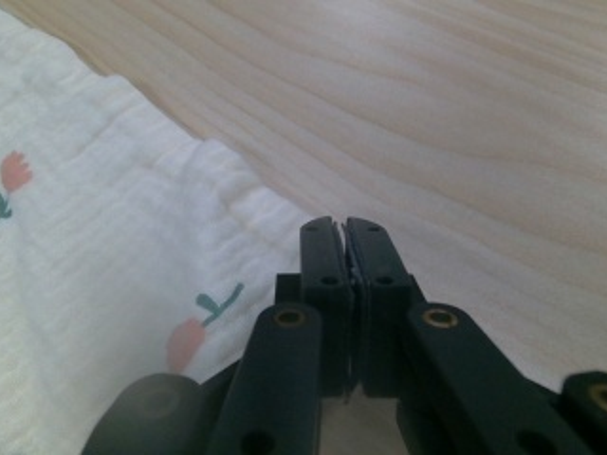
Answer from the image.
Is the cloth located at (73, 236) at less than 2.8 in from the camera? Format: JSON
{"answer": false}
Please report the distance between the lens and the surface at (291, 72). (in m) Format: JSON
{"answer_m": 0.148}
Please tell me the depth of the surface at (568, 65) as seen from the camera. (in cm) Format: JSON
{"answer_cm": 13.2}
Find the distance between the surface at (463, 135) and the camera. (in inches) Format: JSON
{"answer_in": 5.0}
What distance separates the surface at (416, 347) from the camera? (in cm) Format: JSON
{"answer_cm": 6.6}
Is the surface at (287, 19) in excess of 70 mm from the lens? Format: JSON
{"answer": true}
